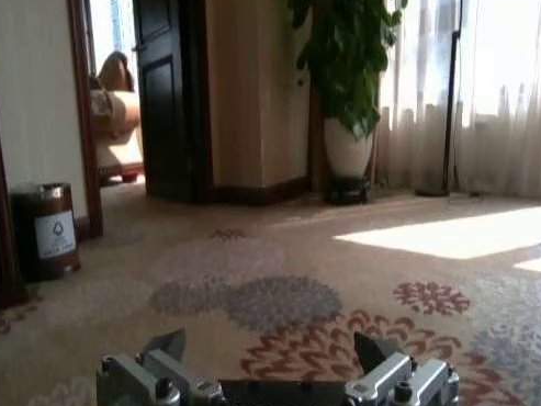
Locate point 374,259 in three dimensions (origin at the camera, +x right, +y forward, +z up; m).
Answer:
(0.403, 1.399, -0.165)

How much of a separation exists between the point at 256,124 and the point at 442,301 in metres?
1.548

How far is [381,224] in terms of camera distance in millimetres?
1835

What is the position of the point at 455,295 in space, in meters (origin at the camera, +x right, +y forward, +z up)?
(0.552, 1.081, -0.208)

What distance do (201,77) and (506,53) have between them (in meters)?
1.942

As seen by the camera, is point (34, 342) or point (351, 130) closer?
point (34, 342)

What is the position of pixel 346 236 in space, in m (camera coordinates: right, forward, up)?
(0.351, 1.676, -0.118)

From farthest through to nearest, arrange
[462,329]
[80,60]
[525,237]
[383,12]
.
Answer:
1. [383,12]
2. [80,60]
3. [525,237]
4. [462,329]

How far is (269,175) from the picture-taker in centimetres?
244.0

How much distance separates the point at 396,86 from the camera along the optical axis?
2723 mm

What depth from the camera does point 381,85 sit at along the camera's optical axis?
2.780 meters

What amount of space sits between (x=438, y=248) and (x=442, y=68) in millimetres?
1439

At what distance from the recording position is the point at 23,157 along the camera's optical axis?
1.536 meters

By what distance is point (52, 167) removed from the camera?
5.423 ft

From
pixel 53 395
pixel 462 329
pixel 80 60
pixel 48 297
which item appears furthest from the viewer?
pixel 80 60

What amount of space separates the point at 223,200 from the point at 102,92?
1747mm

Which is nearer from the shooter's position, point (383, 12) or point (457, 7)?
point (383, 12)

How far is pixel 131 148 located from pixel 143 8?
3.855ft

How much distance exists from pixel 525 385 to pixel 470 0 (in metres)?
2.237

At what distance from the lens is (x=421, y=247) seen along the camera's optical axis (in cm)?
150.0

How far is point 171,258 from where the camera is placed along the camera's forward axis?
1.504 m

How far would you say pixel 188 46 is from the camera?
8.085ft
